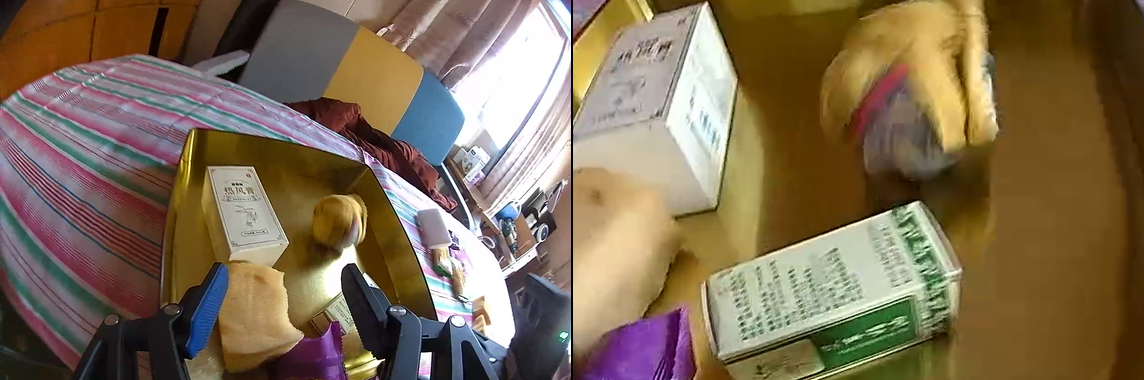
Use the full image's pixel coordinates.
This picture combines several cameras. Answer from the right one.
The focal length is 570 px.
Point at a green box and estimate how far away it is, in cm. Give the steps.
Pixel: (836, 299)
Edges: (711, 346), (956, 259)
Apparent size = √((956 − 711)² + (346 − 259)²) = 260 px
True size ≈ 7.3 cm
Depth = focal length × true size / apparent size = 570 × 7.3 / 260 = 16.0 cm
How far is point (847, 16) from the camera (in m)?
0.303
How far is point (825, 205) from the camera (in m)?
0.227
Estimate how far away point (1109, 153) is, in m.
0.201
